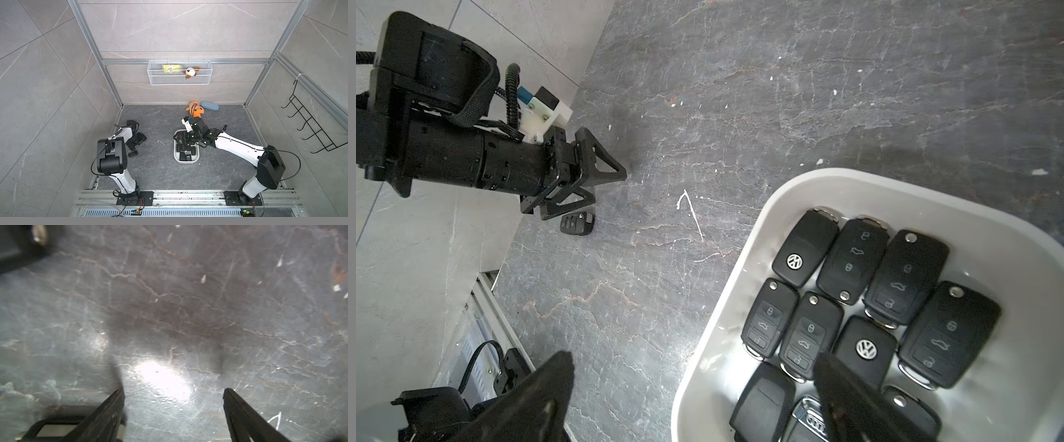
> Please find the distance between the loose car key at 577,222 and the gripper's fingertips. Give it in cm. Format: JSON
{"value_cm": 35.3}
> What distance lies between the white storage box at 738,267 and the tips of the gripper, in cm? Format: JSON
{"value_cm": 10.5}
